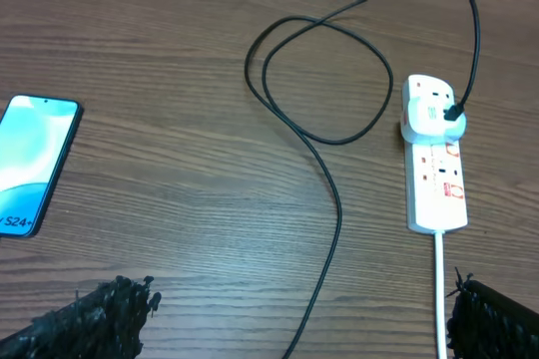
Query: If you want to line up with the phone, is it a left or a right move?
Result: Left
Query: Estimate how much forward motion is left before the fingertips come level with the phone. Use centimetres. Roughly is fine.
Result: 26 cm
